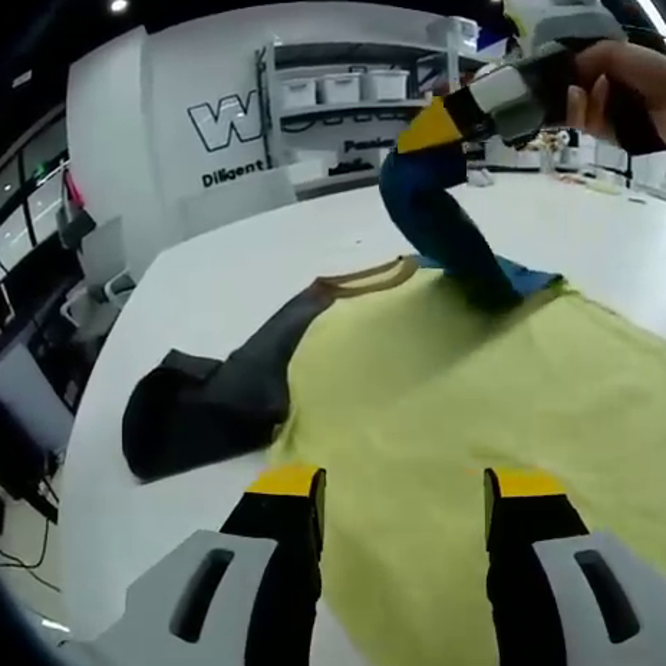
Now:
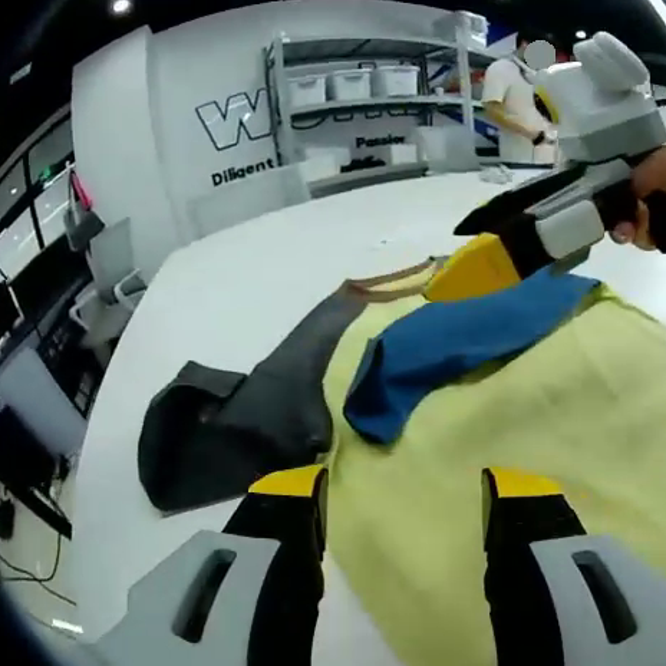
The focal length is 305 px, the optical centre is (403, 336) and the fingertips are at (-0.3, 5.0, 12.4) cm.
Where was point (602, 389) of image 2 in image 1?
[564, 381]
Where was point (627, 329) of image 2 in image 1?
[589, 322]
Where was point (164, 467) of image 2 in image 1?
[145, 441]
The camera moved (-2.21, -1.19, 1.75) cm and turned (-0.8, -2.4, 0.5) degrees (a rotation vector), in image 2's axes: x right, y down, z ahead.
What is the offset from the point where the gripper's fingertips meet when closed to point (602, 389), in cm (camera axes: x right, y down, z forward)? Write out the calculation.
Same point in image 1: (564, 381)
Lens distortion: too large to triangulate
Depth by eye ≈ 18.9 cm
Right of the camera ≈ 14.7 cm
Down from the camera ≈ 3.9 cm
Offset = (right, down, depth) - fingertips = (14.7, 3.9, 18.9) - (-0.3, 5.0, 12.4) = (15.0, -1.1, 6.5) cm
Between the fingers? no
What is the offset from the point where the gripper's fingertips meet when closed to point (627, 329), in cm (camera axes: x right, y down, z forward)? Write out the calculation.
Same point in image 1: (589, 322)
Lens distortion: too large to triangulate
Depth by eye ≈ 23.8 cm
Right of the camera ≈ 21.8 cm
Down from the camera ≈ -0.7 cm
Offset = (right, down, depth) - fingertips = (21.8, -0.7, 23.8) - (-0.3, 5.0, 12.4) = (22.1, -5.7, 11.4) cm
Between the fingers? no
